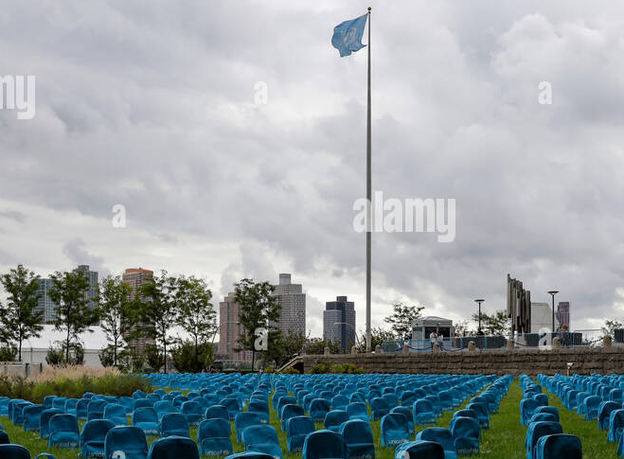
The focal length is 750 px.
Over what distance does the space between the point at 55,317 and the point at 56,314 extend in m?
0.28

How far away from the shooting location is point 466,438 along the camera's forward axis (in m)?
13.2

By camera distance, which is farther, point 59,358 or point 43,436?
point 59,358

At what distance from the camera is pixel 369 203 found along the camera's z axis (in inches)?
2204

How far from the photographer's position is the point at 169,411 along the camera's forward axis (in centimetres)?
1826

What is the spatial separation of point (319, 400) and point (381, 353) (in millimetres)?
40880

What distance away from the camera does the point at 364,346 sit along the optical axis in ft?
245

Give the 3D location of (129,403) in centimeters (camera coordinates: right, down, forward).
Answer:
(-520, 505, 2237)

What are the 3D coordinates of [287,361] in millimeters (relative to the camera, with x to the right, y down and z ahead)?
(-2346, 13298, 76317)

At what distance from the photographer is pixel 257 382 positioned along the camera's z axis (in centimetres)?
3404

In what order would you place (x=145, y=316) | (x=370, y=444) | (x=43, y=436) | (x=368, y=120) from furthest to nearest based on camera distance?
(x=145, y=316)
(x=368, y=120)
(x=43, y=436)
(x=370, y=444)

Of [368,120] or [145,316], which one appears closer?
[368,120]

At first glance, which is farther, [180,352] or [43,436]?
[180,352]

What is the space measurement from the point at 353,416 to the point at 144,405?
5799 millimetres

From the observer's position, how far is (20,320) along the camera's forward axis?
201 feet

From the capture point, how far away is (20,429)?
20.3 m

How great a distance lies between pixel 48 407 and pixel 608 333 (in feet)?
115

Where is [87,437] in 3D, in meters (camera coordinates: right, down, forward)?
(-4.08, 3.85, 14.32)

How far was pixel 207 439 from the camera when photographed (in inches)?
552

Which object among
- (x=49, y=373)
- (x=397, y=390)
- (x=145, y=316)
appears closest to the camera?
(x=397, y=390)

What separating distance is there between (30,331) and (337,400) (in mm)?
47638

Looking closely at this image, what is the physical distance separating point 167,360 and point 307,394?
55.2 meters

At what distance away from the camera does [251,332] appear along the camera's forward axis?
7239cm
